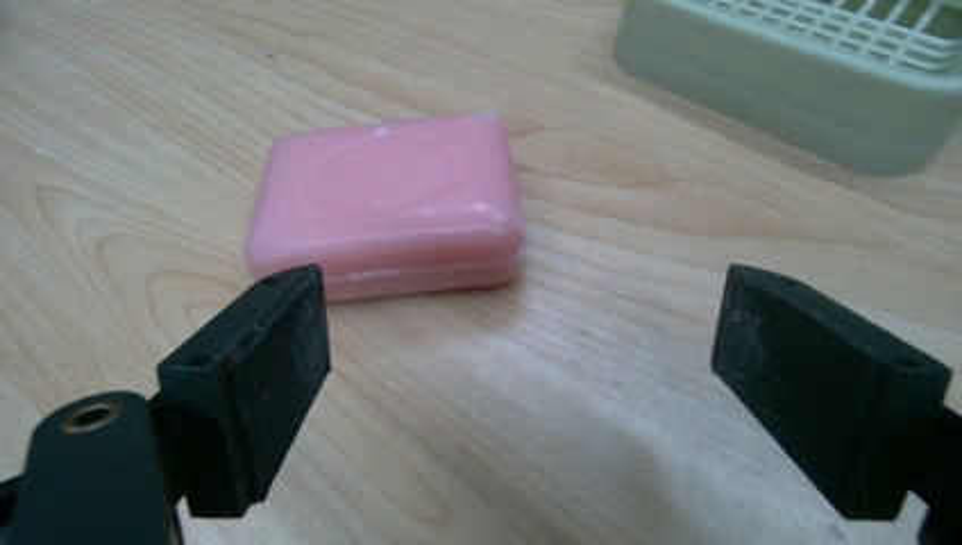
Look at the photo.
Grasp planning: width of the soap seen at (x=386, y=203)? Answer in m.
The soap seen at (x=386, y=203) measures 0.074 meters across.
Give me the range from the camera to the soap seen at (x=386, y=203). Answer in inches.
Looking through the camera, the soap seen at (x=386, y=203) is about 5.3 inches away.
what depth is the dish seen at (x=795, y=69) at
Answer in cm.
The estimated depth of the dish seen at (x=795, y=69) from the camera is 16.2 centimeters.
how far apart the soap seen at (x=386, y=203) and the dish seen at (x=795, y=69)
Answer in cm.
Taking depth into account, the soap seen at (x=386, y=203) and the dish seen at (x=795, y=69) are 14.1 centimeters apart.
